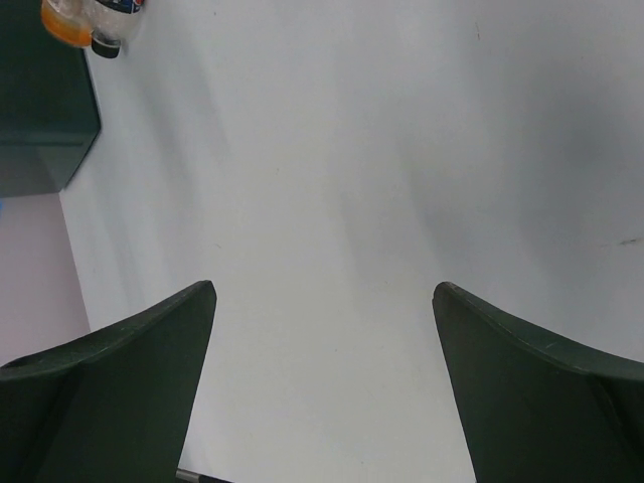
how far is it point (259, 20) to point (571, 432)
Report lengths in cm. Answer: 33.4 cm
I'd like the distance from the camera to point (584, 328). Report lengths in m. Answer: 0.184 m
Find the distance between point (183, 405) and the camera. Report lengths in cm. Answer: 11.8 cm
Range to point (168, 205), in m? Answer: 0.456 m
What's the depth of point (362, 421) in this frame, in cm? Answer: 29.0 cm
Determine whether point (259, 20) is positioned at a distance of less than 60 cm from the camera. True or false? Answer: true
